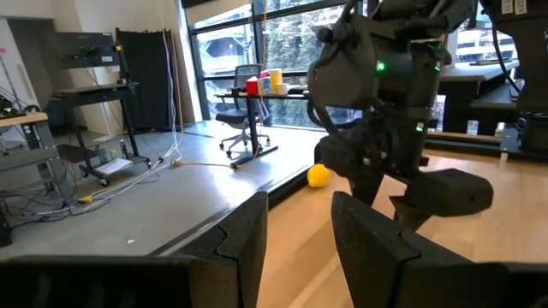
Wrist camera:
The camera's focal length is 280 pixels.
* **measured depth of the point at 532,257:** 32cm
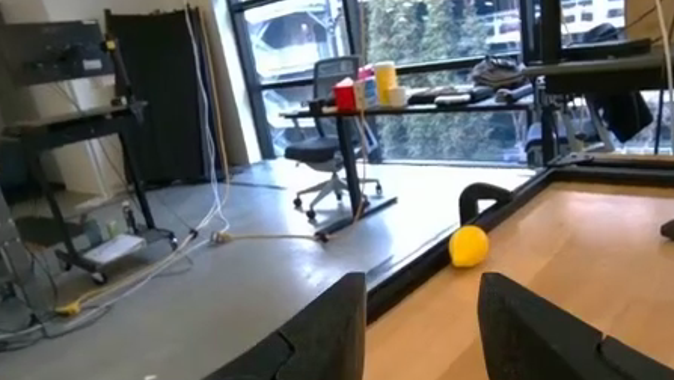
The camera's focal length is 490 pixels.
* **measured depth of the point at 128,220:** 302cm
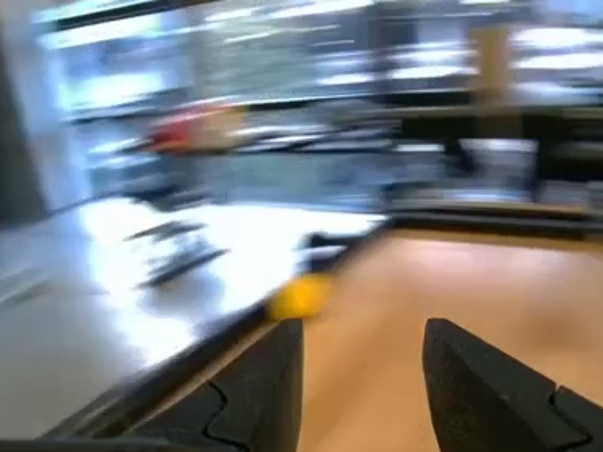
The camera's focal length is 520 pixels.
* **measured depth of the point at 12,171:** 348cm
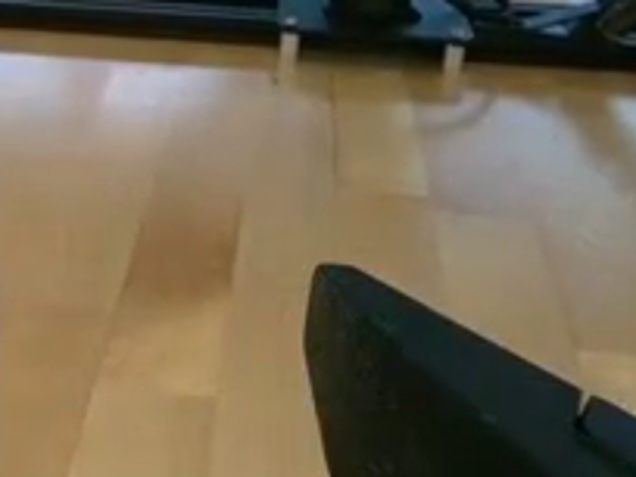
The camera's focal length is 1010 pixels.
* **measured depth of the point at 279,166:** 56cm
